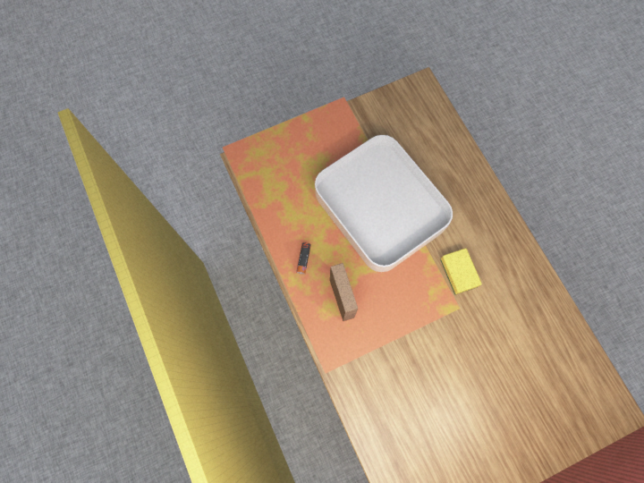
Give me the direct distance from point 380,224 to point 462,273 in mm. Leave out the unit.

217

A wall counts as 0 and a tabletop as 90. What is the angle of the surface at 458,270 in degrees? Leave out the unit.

90

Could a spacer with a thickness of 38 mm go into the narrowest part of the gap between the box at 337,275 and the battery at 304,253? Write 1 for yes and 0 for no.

1

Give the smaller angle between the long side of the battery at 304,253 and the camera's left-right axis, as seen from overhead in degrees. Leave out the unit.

80

